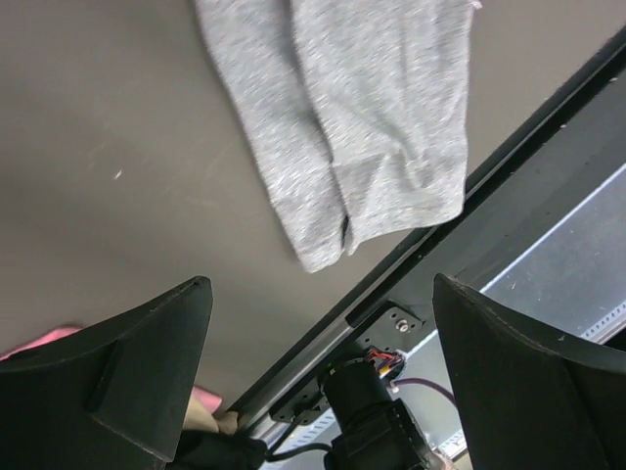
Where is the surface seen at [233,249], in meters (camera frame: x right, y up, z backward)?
(-0.064, -0.010, -0.290)

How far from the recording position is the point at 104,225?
0.241 m

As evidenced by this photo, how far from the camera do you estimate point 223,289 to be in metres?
0.309

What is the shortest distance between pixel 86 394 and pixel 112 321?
0.028 metres

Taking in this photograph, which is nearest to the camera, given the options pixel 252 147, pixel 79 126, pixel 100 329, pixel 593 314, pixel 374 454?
pixel 100 329

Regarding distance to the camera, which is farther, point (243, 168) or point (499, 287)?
point (499, 287)

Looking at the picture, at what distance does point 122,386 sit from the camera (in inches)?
3.33

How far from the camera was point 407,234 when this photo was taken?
1.158 ft

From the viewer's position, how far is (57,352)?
7.6 centimetres

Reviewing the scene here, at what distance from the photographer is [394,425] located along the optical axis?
0.333 metres

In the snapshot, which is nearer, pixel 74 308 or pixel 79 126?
pixel 79 126

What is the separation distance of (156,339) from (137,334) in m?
0.011

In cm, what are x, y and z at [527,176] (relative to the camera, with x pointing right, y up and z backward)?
(20.1, 5.6, -36.4)

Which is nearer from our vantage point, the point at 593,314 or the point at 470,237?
the point at 470,237

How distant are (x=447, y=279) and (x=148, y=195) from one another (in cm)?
19.0

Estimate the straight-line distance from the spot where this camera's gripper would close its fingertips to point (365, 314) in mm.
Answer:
266

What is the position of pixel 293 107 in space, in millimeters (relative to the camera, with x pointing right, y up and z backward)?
(-15, 80, -237)

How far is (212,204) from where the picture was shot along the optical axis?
0.261m

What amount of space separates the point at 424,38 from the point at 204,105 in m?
0.143

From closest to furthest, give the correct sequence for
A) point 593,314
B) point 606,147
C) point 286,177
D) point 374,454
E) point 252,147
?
point 252,147 → point 286,177 → point 374,454 → point 606,147 → point 593,314

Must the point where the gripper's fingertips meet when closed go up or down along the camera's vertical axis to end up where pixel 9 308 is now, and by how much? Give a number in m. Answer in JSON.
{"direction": "down", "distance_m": 0.029}

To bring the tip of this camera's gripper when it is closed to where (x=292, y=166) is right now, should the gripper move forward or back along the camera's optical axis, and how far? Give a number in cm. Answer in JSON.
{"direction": "forward", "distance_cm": 11.2}

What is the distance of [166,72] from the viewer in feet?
0.670

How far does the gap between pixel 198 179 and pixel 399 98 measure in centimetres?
14.4

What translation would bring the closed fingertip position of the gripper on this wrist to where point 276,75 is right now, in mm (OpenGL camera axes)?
(-25, 112, -71)

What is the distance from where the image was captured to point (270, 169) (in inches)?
10.15

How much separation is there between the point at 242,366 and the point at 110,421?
12.34 inches
